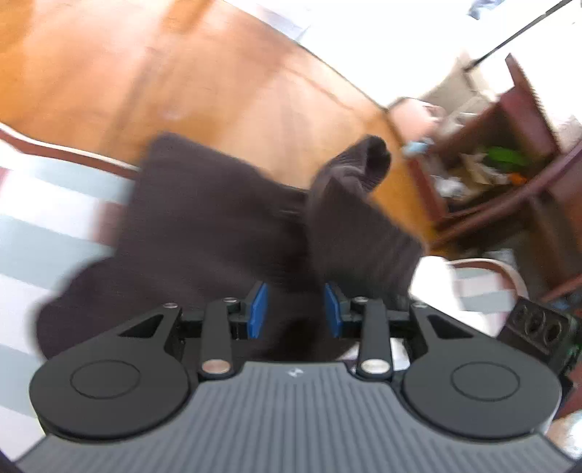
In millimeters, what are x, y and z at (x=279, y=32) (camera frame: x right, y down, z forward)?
(-68, -952, 1046)

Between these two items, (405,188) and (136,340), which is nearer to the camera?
(136,340)

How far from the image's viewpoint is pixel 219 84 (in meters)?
0.546

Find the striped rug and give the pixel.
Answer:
(43, 203)

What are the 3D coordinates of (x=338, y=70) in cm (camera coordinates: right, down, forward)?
(23.9, -85.2, 124.6)

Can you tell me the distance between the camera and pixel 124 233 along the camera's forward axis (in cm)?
26.9

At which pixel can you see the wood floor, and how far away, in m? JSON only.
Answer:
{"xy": [182, 73], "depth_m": 0.483}

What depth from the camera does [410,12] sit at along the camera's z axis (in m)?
0.952

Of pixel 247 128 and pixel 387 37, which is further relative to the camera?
pixel 387 37

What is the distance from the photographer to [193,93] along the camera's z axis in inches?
18.76

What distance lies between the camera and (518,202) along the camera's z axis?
0.723m

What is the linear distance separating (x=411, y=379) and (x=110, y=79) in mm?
560

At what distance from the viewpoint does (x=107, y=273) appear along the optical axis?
237mm

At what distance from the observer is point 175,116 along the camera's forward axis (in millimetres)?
419

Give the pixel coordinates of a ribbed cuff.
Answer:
(364, 164)

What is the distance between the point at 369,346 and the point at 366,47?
4.883 feet

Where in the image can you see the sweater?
(218, 232)

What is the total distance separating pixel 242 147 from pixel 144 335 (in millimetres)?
467

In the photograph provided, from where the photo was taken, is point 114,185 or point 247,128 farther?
point 247,128

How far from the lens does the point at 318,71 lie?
107.0 cm

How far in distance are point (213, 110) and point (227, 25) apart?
0.566 m
